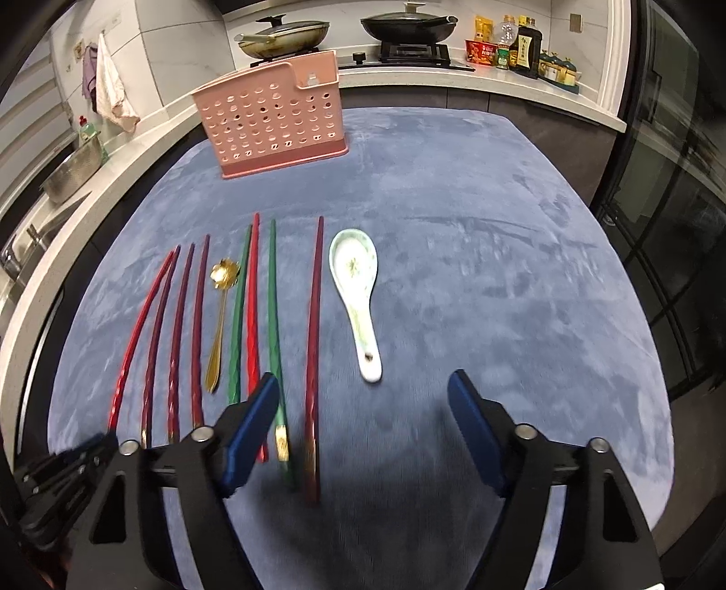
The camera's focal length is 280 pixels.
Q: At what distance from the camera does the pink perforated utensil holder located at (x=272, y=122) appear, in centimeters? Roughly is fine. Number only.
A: 28
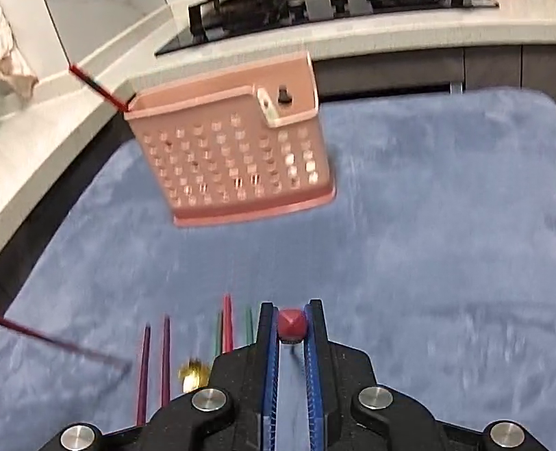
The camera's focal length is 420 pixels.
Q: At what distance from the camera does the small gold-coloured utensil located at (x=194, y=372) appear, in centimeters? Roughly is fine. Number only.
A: 32
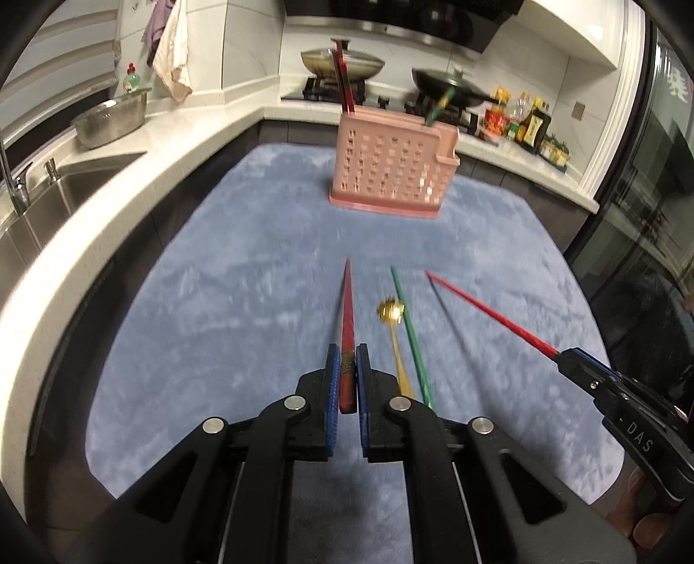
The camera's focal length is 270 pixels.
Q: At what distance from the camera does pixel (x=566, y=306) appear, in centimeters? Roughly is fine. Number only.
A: 33
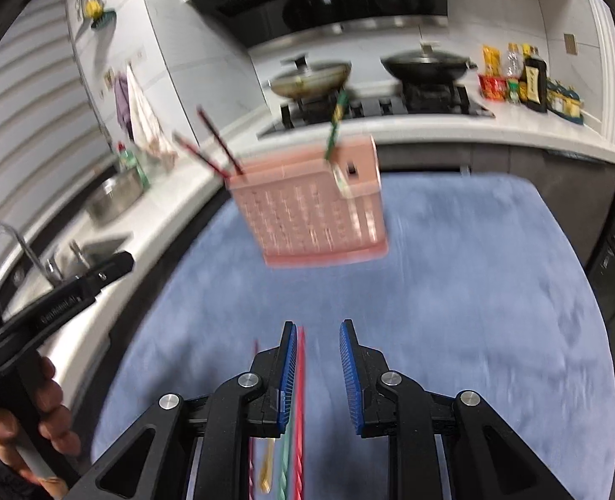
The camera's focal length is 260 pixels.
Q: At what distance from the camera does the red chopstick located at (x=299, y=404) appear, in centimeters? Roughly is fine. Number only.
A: 23
